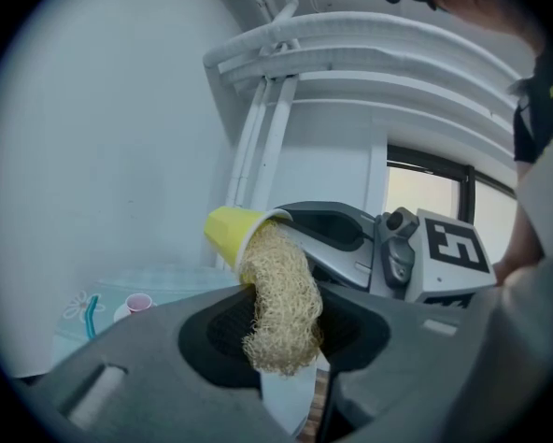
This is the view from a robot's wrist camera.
Q: Where in the image do you see the straw-coloured scrubber, and how far from the camera (in inches)?
A: column 282, row 293, 3.1 in
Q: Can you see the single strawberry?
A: No.
Q: Point to the yellow cup.
A: column 231, row 231
